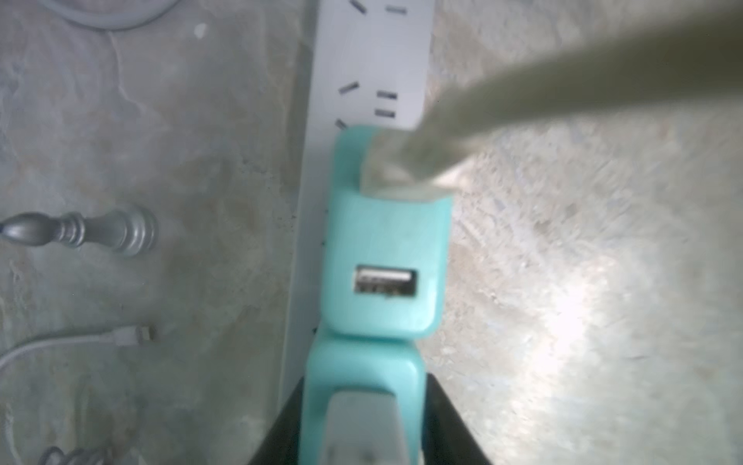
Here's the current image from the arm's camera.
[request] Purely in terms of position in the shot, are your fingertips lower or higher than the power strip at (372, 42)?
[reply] Lower.
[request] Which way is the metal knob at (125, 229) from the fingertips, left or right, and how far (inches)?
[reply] Left 5.1 in.
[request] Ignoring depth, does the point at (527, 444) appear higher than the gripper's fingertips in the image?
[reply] No.
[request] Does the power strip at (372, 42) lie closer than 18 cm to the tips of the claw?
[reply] Yes.
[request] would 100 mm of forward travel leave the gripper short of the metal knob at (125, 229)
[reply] No.
